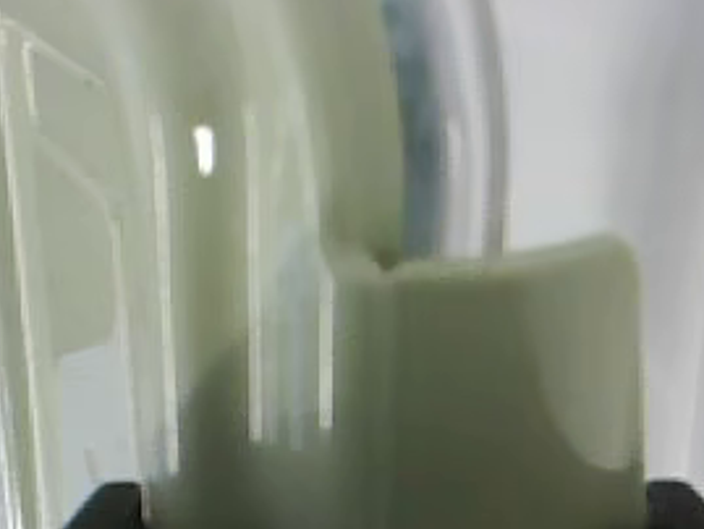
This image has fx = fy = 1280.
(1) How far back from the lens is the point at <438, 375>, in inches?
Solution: 3.5
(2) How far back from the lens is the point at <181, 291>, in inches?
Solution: 3.9
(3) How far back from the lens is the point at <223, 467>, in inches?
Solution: 3.9
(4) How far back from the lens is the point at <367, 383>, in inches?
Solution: 3.5
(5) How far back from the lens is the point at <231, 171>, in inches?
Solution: 3.7
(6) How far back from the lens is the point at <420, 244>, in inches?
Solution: 3.5
